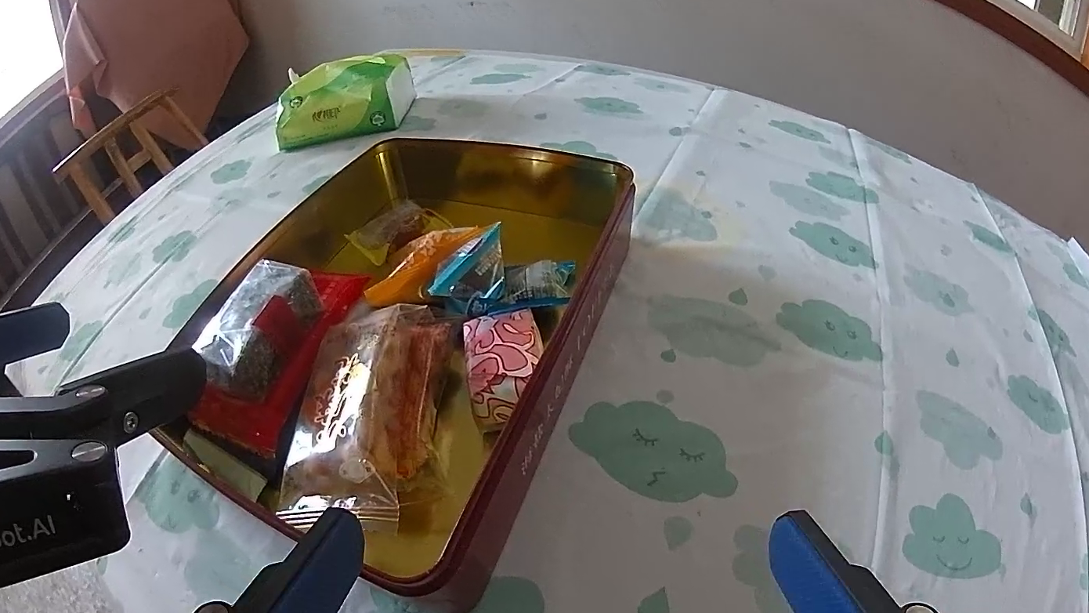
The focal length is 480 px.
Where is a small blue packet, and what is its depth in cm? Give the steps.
Pixel: (468, 280)
Edges: (456, 251), (501, 296)
Span in pixels = √((501 - 456)² + (296 - 251)²) = 64 px
Actual span ≈ 2.9 cm
Depth = focal length · actual span / span in pixels = 480 · 2.9 / 64 = 21.8 cm
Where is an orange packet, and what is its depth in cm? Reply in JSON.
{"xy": [425, 252], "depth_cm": 22.4}
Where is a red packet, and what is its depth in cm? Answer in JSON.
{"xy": [251, 426], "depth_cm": 17.6}
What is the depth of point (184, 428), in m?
0.180
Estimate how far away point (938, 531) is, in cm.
16.7
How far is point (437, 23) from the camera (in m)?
1.175
